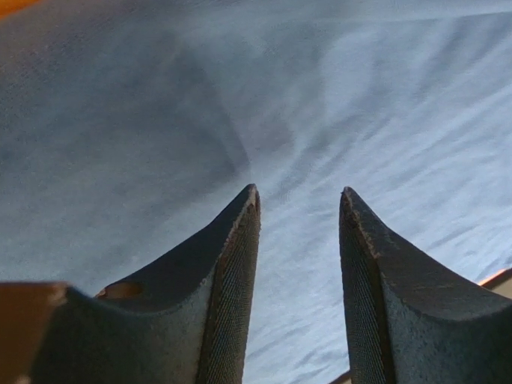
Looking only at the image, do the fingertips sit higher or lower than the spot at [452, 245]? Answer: higher
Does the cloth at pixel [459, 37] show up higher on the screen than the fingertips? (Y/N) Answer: Y
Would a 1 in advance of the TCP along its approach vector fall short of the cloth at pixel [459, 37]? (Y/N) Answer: Y
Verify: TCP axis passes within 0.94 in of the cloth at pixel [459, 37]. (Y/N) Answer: N
